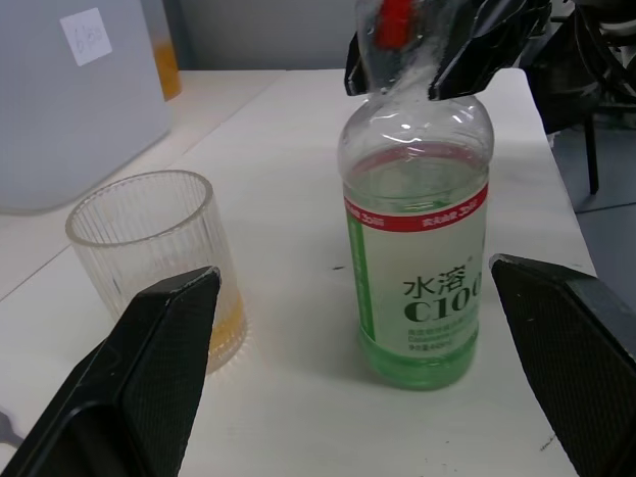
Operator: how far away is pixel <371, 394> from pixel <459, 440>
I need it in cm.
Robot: The distance from pixel <459, 440> to pixel <371, 394> is 4.5 centimetres.
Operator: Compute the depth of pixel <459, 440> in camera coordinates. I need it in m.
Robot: In this image, the depth of pixel <459, 440> is roughly 0.179 metres.
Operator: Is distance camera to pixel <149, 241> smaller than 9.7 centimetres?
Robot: No
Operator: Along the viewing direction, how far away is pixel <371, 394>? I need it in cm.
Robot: From the lens, pixel <371, 394> is about 20.3 centimetres away.
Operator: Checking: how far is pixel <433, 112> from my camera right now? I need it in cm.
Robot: Pixel <433, 112> appears at a camera distance of 14.7 centimetres.
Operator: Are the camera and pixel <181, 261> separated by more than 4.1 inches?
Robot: Yes
